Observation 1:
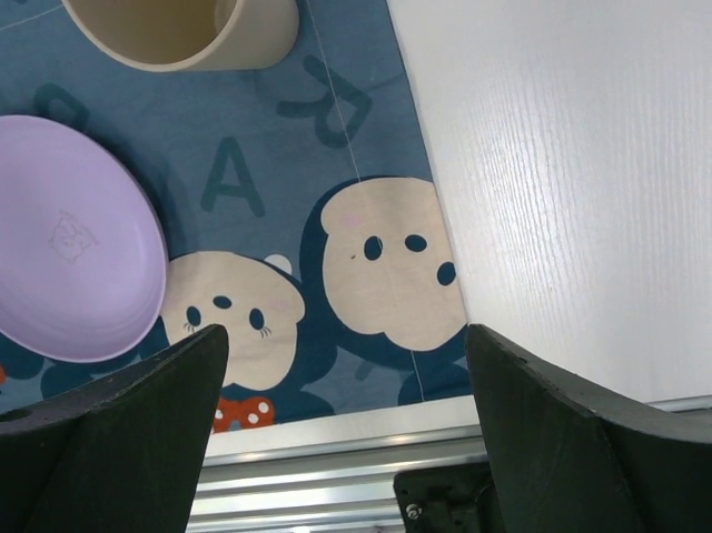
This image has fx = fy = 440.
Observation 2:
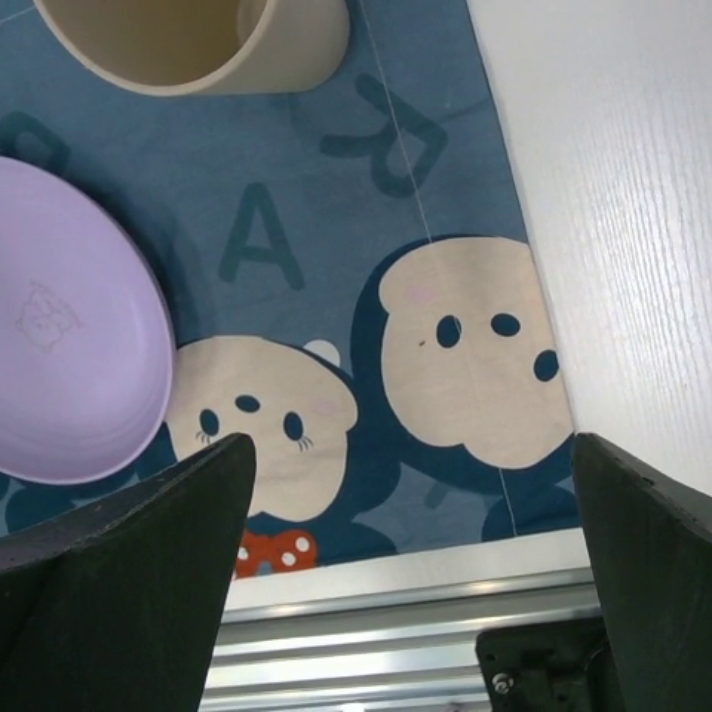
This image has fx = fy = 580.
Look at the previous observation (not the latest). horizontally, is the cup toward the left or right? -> left
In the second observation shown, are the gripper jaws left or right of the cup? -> right
